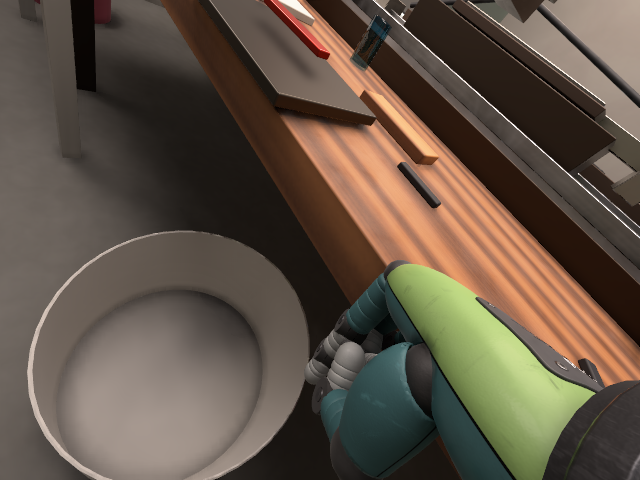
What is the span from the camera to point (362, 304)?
0.491ft

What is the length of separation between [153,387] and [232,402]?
20.2 cm

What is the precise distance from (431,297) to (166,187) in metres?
1.184

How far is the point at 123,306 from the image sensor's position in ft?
2.488

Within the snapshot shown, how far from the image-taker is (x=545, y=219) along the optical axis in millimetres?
406

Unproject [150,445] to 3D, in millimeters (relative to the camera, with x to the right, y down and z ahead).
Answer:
(-381, 462, 624)

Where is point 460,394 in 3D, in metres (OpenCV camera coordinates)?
(0.036, 0.039, 0.071)

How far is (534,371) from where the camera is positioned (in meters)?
0.068

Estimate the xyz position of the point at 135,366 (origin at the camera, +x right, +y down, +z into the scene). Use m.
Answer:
(-0.461, 0.316, 0.694)

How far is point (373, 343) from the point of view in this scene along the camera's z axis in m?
0.162

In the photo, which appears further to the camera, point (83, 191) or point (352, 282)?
point (83, 191)

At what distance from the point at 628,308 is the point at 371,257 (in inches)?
16.11

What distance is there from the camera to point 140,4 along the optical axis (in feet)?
6.074

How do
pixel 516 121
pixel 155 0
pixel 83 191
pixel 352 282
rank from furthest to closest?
pixel 155 0, pixel 83 191, pixel 516 121, pixel 352 282

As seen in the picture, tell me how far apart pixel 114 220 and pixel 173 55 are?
133.0cm

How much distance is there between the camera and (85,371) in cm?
64.2

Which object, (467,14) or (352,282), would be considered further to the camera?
(467,14)

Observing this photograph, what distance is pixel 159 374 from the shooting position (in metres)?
0.709

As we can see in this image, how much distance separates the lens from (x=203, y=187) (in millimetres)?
1171

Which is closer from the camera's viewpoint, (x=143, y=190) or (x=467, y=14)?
(x=467, y=14)

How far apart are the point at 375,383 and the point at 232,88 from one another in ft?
0.974

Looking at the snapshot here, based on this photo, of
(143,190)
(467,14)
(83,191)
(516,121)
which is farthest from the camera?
(143,190)

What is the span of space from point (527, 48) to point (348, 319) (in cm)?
66.6
